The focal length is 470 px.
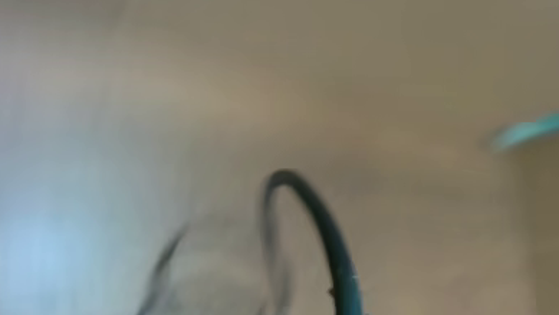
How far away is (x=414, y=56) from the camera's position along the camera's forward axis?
0.570 metres

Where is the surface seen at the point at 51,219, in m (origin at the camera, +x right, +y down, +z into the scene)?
(-0.193, 0.054, 0.431)

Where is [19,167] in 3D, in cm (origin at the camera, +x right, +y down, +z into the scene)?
(-21.6, 1.0, 43.2)

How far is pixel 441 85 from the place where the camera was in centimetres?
65.1

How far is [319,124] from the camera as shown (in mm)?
634

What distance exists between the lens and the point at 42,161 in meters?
0.443

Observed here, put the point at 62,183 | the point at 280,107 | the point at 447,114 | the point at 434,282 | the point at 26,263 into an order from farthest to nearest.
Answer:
the point at 447,114 → the point at 434,282 → the point at 280,107 → the point at 62,183 → the point at 26,263

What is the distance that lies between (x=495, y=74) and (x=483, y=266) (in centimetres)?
33.4

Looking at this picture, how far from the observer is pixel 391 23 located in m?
0.501

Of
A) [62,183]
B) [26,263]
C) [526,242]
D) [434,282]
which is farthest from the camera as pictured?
[526,242]

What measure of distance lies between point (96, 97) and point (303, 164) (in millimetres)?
244

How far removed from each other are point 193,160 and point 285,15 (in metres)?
0.178

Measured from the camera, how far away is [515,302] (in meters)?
0.775

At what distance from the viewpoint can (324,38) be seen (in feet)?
1.728

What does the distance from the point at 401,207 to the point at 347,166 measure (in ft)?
0.378

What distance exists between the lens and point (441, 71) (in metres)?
0.611

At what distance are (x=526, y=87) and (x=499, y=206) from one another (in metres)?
0.261

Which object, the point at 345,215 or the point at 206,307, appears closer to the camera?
the point at 206,307

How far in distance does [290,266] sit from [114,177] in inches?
8.38

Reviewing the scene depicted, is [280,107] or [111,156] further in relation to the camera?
[280,107]

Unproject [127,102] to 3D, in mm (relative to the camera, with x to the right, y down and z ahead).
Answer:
(-148, -53, 500)

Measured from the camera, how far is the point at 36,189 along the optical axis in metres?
0.434

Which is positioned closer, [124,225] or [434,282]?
[124,225]
